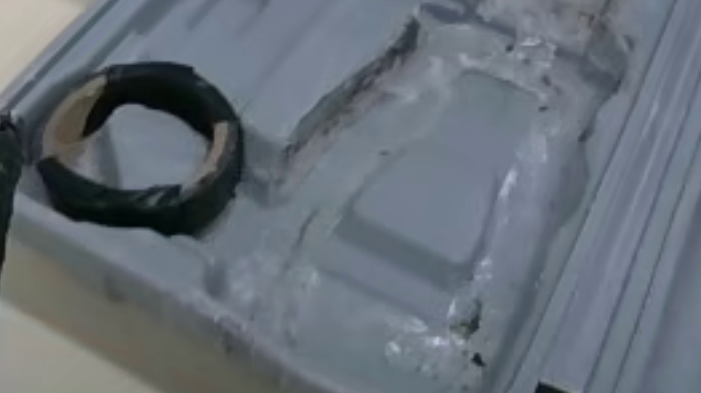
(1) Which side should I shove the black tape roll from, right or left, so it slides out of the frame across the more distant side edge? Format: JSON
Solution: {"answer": "left"}
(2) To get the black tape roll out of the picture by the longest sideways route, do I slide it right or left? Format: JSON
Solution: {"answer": "right"}
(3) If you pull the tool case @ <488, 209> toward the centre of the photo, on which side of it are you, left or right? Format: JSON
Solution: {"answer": "left"}
